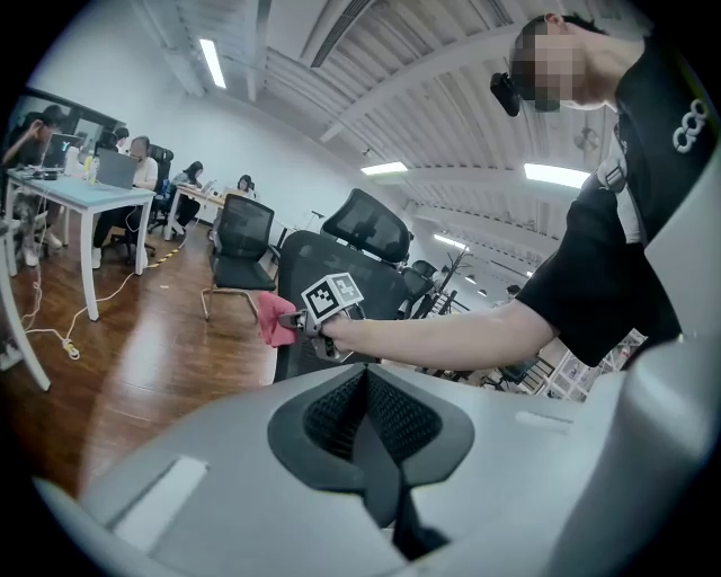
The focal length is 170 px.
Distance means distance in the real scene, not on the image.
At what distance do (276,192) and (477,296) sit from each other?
590.0 cm

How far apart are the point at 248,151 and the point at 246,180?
90.5 centimetres

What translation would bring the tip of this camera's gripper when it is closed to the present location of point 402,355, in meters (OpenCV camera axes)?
(0.055, 0.061, 0.151)

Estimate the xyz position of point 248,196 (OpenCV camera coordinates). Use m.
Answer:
(-2.054, -1.571, 2.488)

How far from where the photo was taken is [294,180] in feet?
10.428

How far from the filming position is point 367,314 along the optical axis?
24.07 inches

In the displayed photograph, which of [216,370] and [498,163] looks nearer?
[216,370]

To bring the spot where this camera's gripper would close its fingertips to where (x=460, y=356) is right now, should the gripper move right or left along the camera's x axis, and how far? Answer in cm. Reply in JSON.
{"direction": "right", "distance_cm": 13.9}

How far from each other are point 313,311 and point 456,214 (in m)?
4.568

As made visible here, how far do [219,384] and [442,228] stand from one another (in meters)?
5.711

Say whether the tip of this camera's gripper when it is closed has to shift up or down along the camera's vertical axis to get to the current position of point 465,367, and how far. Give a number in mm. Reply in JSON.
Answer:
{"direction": "down", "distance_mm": 81}

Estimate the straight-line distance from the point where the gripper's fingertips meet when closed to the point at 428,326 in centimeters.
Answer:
18.1

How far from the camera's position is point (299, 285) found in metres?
0.428

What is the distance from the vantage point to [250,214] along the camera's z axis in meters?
1.327

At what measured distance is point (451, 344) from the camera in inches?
9.28

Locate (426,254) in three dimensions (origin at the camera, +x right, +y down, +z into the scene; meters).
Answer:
(1.901, -0.942, 4.984)

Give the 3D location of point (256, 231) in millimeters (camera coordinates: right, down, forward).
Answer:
(-1020, -506, 1418)

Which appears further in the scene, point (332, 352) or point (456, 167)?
point (456, 167)

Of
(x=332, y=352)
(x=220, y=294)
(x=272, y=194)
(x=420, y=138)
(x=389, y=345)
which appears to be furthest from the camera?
(x=272, y=194)

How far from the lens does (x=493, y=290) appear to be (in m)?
4.172

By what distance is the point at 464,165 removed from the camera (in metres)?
2.154

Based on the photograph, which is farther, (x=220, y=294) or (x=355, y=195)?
(x=220, y=294)

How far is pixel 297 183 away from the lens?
10.616 ft

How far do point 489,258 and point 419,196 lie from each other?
103.84 inches

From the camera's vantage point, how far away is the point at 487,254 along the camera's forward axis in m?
4.242

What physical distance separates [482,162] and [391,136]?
1576 mm

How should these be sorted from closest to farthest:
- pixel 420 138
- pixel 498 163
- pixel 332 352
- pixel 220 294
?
1. pixel 332 352
2. pixel 220 294
3. pixel 498 163
4. pixel 420 138
